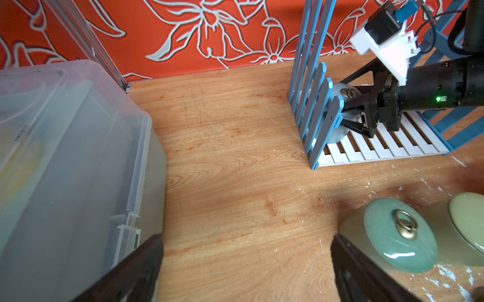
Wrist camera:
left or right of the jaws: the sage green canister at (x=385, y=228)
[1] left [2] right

2

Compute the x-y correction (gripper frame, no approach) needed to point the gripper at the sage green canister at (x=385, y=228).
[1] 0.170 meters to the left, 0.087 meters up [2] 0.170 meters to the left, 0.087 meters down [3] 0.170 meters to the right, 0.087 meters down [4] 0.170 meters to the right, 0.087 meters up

3

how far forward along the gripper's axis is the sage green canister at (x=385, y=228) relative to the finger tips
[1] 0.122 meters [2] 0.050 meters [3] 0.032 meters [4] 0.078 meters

4

